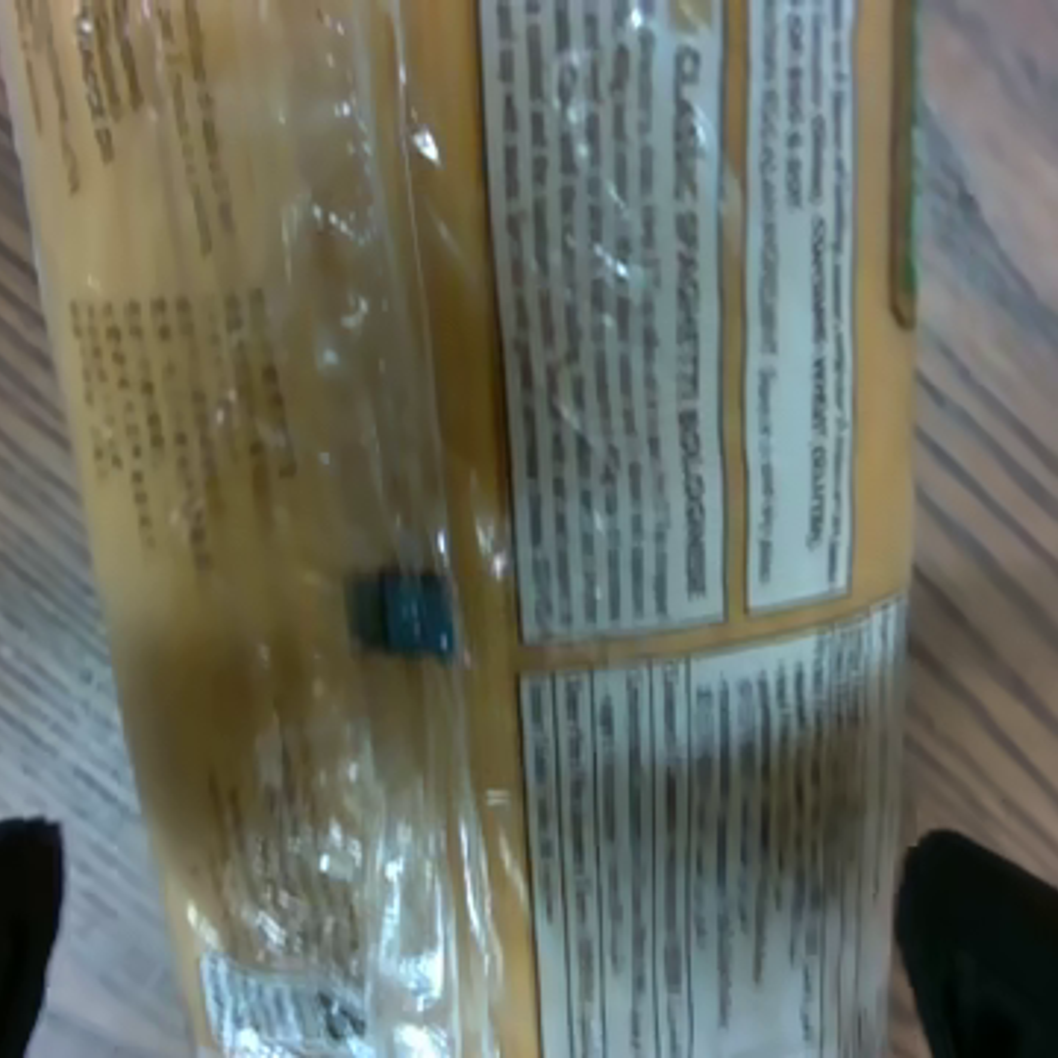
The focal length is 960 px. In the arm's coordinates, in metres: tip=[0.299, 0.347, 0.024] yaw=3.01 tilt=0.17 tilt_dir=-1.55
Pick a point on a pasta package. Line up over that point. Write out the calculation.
Pasta package: at (477, 260)
Where the gripper would land: (483, 875)
Offset right in the picture: about 0.000 m
Offset up in the picture: about 0.059 m
Picture right, in the arm's axes = (cos(yaw), sin(yaw)) = (cos(3.01), sin(3.01)) = (-0.991, 0.131)
Picture up, in the arm's axes = (-sin(yaw), cos(yaw)) = (-0.131, -0.991)
Move = offset right * picture right + offset up * picture up = 0.000 * (-0.991, 0.131) + 0.059 * (-0.131, -0.991) = (-0.008, -0.058) m
Target = tip + move = (0.299, 0.347) + (-0.008, -0.058) = (0.291, 0.289) m
Distance to move = sqrt((-0.008)^2 + (-0.058)^2) = 0.059 m
Already lined up (within 0.02 m)? 0.059 >= 0.02, so no
